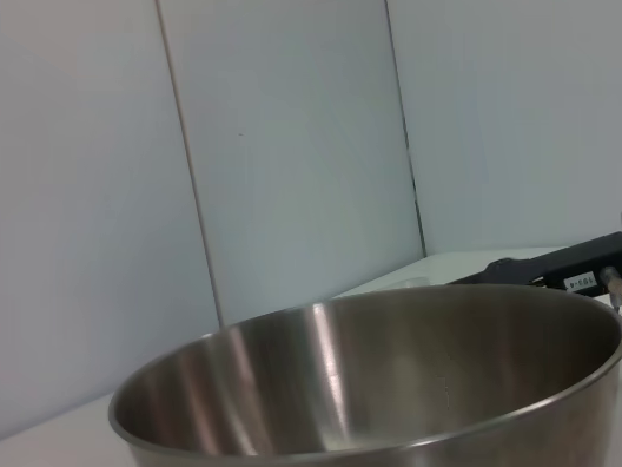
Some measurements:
- Camera distance of the surface at (x=90, y=155)?
- Maybe 65.5 centimetres.
- Quick sanity check: the surface at (x=341, y=314) more than 87 centimetres out from the camera? True or false?
- False.
- Give the depth of the surface at (x=489, y=6) relative to the camera.
- I'd estimate 89.9 centimetres.
